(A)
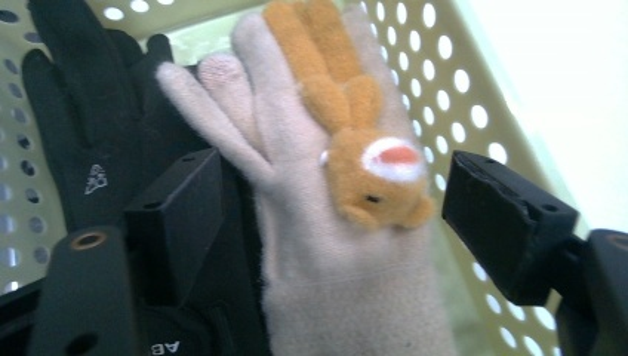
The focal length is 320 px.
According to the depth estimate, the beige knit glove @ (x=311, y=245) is 130 millimeters from the camera.
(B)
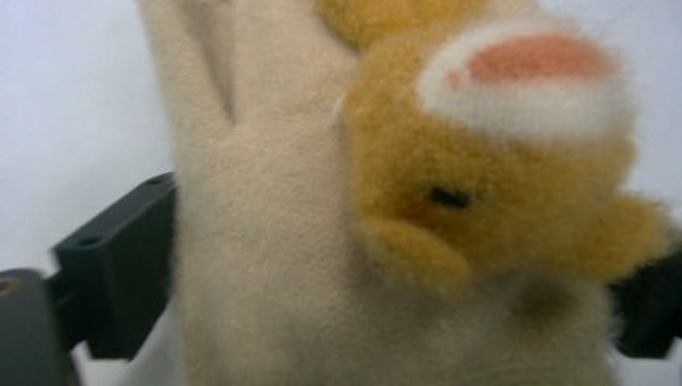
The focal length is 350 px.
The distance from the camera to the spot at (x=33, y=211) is 101 millimeters.
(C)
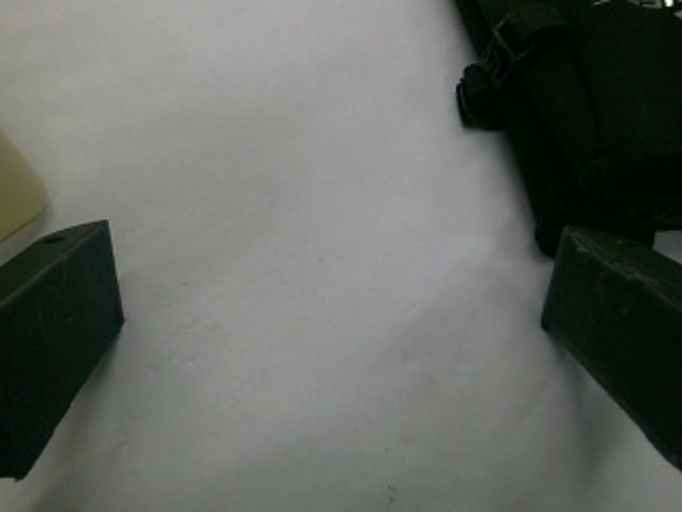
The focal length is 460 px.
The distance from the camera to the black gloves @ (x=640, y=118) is 86 millimeters.
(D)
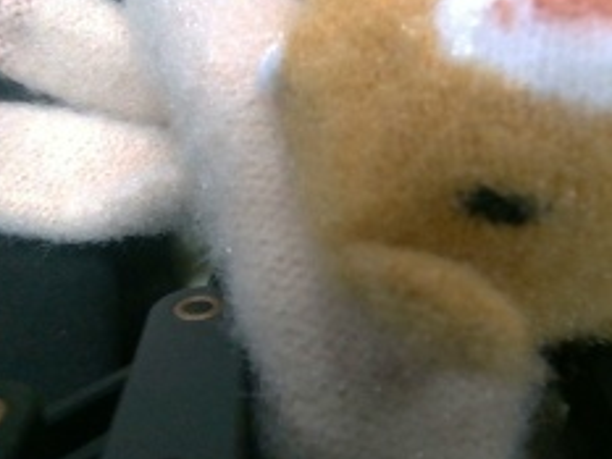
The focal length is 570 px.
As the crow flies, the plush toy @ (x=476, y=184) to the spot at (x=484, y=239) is 7 millimeters.
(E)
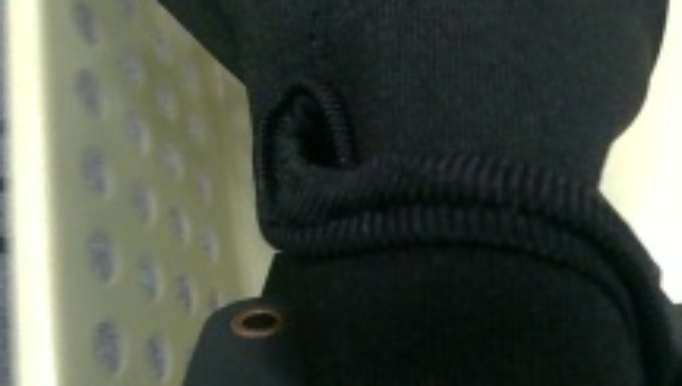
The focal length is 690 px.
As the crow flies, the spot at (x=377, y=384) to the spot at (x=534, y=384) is 15 millimeters.
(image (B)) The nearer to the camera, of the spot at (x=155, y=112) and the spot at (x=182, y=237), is the spot at (x=182, y=237).
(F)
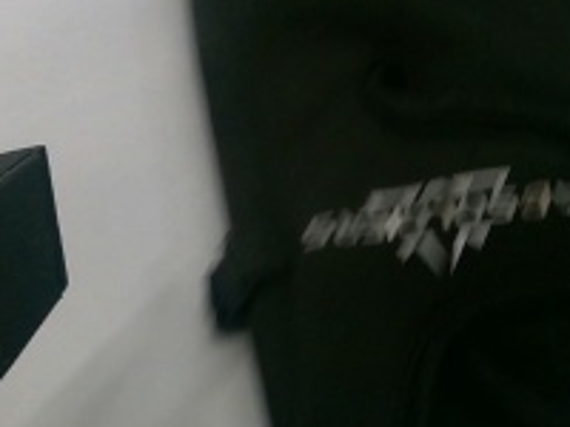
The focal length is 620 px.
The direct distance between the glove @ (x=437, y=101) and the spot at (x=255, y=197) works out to 38 millimeters.
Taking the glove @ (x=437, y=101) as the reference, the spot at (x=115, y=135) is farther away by 42 millimeters.
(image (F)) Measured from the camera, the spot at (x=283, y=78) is 132 millimeters away.
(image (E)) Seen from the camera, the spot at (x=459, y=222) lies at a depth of 67 millimeters.
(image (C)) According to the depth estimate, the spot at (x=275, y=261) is 102 millimeters from the camera.
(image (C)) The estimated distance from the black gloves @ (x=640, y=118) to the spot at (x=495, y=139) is 39 millimeters.
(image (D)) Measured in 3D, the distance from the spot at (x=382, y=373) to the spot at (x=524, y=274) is 20 millimeters.
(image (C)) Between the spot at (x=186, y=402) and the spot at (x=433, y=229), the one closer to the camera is the spot at (x=186, y=402).
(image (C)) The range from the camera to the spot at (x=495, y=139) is 123 millimeters.
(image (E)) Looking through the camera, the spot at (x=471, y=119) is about 74 millimeters away.
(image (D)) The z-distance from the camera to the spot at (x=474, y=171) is 58 millimeters.
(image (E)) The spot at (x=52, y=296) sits 108 millimeters from the camera.
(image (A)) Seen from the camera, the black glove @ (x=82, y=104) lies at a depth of 158 millimeters.
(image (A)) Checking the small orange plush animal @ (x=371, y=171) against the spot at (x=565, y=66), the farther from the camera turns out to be the spot at (x=565, y=66).
